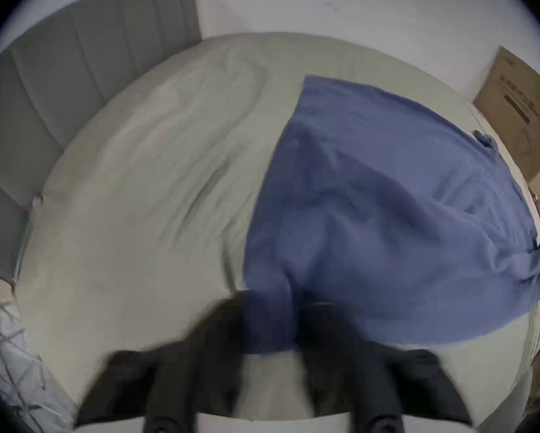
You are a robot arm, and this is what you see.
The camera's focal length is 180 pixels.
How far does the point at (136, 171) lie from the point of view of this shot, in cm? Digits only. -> 16.6
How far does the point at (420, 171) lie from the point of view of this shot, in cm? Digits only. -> 15.9
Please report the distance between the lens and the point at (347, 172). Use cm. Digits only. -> 15.5
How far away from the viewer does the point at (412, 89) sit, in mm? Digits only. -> 280
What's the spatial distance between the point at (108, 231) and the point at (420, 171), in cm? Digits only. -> 33.5
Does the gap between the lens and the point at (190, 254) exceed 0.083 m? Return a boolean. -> True
